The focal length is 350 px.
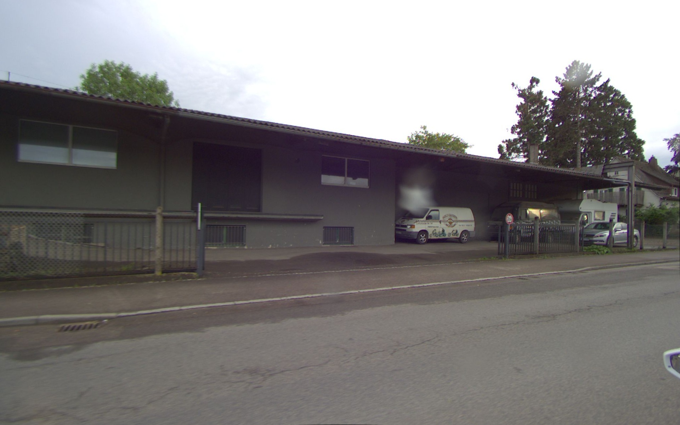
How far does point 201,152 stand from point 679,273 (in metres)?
16.2

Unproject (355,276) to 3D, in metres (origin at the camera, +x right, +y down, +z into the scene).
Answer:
(0.32, 1.52, 9.00)

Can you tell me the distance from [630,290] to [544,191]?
793 inches

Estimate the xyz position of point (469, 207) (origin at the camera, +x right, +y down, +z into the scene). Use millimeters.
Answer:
(7092, -399, 19576)

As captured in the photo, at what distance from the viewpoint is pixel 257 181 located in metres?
14.5

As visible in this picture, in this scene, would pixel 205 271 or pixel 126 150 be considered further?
pixel 126 150

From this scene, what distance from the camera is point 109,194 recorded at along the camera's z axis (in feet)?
38.8

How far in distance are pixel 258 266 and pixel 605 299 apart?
8.16 metres

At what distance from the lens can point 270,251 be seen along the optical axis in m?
12.5

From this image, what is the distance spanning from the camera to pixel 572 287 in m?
8.23

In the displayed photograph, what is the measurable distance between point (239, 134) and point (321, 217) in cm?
483

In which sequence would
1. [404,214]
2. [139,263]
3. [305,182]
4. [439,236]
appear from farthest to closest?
[439,236]
[404,214]
[305,182]
[139,263]

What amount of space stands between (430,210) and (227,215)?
1073 cm

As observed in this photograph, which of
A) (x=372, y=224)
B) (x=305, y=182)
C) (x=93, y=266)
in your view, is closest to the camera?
(x=93, y=266)

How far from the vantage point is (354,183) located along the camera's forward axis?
651 inches

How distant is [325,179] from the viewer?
51.8 feet

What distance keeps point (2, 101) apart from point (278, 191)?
350 inches

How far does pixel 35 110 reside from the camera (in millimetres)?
10851

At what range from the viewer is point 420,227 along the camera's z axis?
1811 cm

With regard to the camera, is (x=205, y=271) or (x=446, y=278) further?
(x=446, y=278)

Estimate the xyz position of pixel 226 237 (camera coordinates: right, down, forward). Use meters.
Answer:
(-4.58, 0.86, 13.78)

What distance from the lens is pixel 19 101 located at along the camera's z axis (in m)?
10.7

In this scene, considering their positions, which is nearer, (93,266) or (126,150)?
(93,266)
